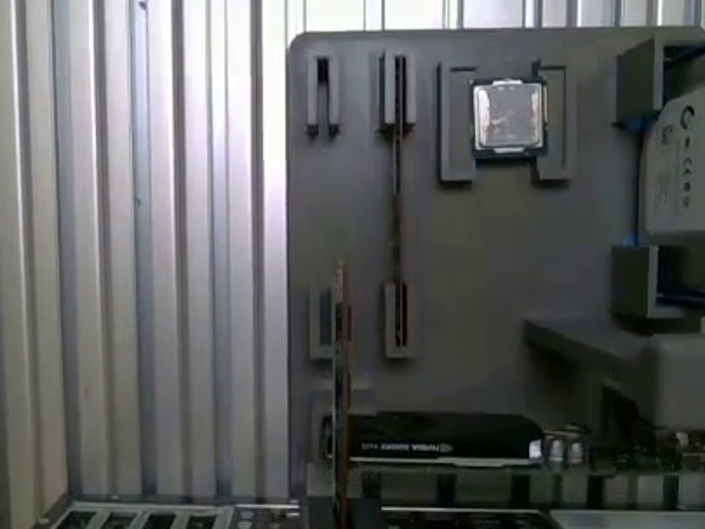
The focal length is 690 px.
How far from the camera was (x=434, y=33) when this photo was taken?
0.342 metres

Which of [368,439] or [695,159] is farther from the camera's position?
[695,159]

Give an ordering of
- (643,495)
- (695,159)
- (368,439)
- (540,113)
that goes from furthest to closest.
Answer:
(643,495), (540,113), (695,159), (368,439)

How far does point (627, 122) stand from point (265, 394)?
219 millimetres

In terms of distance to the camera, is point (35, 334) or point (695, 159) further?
point (35, 334)

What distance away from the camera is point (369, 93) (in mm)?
340

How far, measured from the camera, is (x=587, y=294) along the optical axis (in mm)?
351

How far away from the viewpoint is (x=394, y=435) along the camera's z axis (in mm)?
279

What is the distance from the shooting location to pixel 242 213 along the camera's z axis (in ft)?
1.127

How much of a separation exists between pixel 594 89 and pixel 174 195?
21.1 centimetres

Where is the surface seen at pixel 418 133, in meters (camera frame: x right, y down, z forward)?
(0.031, -0.063, 0.342)

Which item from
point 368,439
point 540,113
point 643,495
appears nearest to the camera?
point 368,439

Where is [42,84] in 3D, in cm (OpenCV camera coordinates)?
(-15.5, -9.0, 33.5)

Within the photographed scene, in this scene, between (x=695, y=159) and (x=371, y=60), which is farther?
(x=371, y=60)

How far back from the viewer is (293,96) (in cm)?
33.8

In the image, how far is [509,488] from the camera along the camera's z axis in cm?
36.1

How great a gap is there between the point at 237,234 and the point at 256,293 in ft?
0.102

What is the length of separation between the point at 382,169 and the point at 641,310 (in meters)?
0.136

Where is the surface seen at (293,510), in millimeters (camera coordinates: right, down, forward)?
(-30, 123, 337)

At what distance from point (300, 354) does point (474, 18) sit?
186 millimetres

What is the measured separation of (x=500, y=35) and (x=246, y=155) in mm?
135

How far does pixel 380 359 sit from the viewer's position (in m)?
0.345

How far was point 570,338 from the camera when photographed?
291 millimetres
